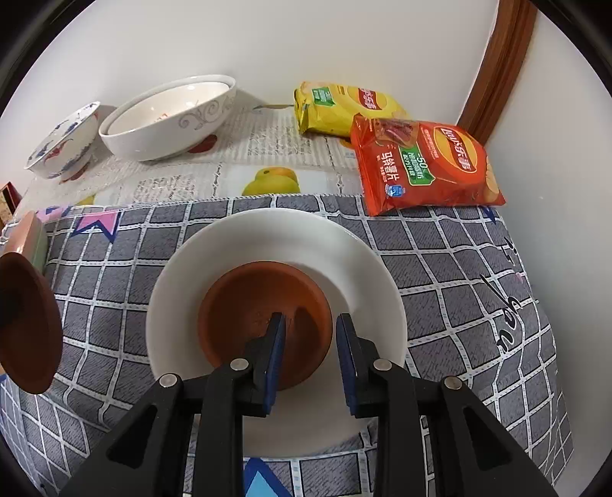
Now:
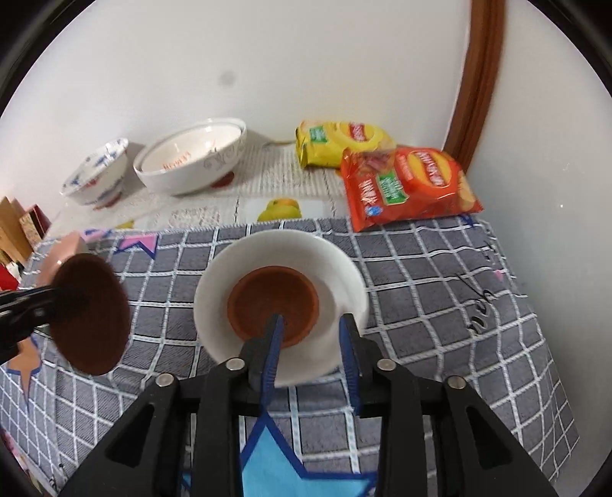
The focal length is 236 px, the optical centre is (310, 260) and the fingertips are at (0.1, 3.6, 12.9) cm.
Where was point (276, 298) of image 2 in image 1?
[265, 305]
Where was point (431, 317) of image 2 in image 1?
[459, 330]
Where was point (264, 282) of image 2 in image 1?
[249, 282]
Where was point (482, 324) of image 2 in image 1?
[510, 339]
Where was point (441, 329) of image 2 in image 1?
[470, 346]
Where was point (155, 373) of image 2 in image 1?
[114, 401]
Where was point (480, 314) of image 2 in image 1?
[509, 327]
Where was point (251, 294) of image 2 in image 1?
[231, 298]
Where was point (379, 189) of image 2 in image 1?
[403, 165]
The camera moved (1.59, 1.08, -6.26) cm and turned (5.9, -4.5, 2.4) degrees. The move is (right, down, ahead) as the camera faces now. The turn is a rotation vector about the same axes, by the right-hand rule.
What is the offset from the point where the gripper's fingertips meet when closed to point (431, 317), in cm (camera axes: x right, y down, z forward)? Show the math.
Match in image 1: (459, 330)
Lens distortion: too large to triangulate
Estimated depth ≈ 19.9 cm
Right of the camera ≈ 11.5 cm
Down from the camera ≈ 5.4 cm
From the fingertips = (right, down, depth) - fingertips = (11.5, 5.4, 19.9) - (0.1, 3.6, 12.9) = (11.4, 1.8, 7.0) cm
Between the fingers? no
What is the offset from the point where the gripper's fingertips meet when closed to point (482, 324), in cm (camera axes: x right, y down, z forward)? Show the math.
Match in image 1: (510, 339)
Lens distortion: too large to triangulate
Estimated depth ≈ 18.2 cm
Right of the camera ≈ 17.0 cm
Down from the camera ≈ 6.3 cm
From the fingertips = (right, down, depth) - fingertips = (17.0, 6.3, 18.2) - (0.1, 3.6, 12.9) = (16.9, 2.7, 5.3) cm
Between the fingers? no
